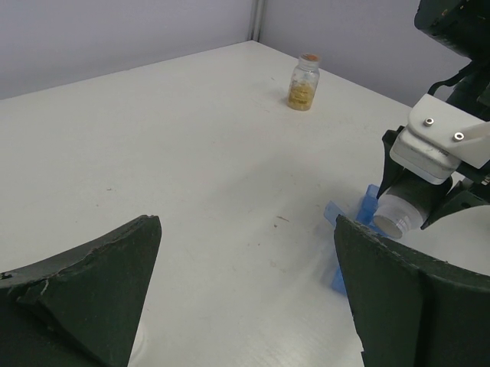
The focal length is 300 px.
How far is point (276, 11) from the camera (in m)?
0.813
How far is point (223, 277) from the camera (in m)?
0.303
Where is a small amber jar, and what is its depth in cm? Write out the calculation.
Position in the image: (305, 78)
Edge pixels: (297, 109), (311, 54)
Apparent span = √((311 - 297)² + (109 - 54)²) = 57 px
True span ≈ 9.9 cm
Depth = focal length × true span / apparent span = 300 × 9.9 / 57 = 52.1 cm
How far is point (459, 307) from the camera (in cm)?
6.1
